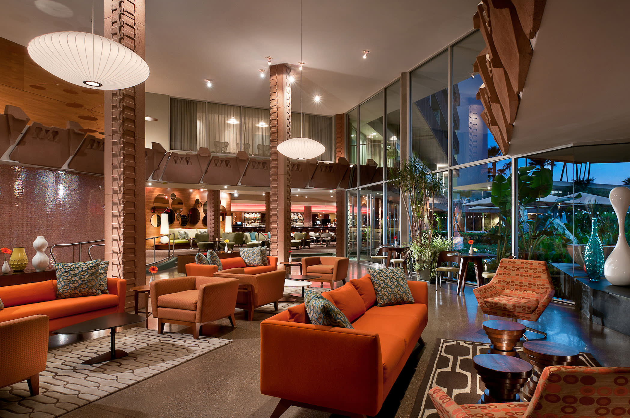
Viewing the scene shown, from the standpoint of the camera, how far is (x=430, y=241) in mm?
8050

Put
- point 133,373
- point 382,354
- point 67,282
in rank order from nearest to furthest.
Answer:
point 382,354
point 133,373
point 67,282

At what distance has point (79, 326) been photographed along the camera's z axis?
341 cm

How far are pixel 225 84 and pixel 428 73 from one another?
584 centimetres

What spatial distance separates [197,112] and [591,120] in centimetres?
1147

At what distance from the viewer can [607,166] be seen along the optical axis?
18.3ft

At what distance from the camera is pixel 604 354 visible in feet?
11.8

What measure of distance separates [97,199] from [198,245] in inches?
220

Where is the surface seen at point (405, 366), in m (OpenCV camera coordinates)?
(0.86, 1.50, 3.40)

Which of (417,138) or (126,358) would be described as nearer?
(126,358)

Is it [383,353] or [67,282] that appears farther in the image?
[67,282]

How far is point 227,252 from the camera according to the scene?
11.9 metres

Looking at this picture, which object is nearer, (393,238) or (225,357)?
(225,357)

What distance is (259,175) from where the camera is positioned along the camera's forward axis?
1129 cm

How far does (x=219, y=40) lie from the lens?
8.26 metres

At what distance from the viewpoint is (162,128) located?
12241 millimetres

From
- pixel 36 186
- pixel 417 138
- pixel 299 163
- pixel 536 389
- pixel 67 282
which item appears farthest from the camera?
pixel 299 163

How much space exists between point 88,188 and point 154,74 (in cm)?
376

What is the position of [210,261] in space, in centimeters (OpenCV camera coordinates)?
(-182, 93, 641)

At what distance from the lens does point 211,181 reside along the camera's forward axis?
10.8 meters

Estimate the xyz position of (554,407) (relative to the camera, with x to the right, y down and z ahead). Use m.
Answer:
(0.79, 0.65, 1.15)

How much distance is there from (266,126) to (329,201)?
10.1 m

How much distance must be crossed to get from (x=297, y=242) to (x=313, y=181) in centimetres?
812
